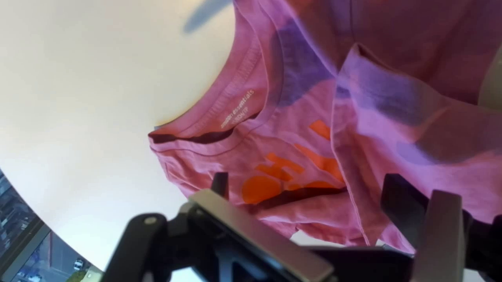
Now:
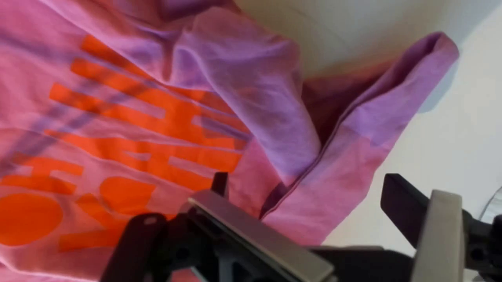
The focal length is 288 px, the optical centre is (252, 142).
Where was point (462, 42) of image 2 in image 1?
out of view
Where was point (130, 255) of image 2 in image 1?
on the gripper
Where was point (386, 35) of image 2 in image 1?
out of view
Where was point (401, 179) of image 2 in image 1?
on the gripper
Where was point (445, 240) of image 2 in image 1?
on the gripper
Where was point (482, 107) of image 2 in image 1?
out of view
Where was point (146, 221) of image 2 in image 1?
on the gripper
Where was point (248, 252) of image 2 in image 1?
on the gripper
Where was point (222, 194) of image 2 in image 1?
on the gripper
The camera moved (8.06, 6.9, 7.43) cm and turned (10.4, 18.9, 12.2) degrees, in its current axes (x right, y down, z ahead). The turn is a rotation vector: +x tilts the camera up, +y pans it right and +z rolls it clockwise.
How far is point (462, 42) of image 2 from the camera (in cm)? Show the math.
In image 1: out of view, so can't triangulate
Depth ≈ 20.2 cm
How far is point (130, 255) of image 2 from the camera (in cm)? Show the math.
In image 1: it moves with the camera, so can't triangulate
Depth ≈ 8.4 cm
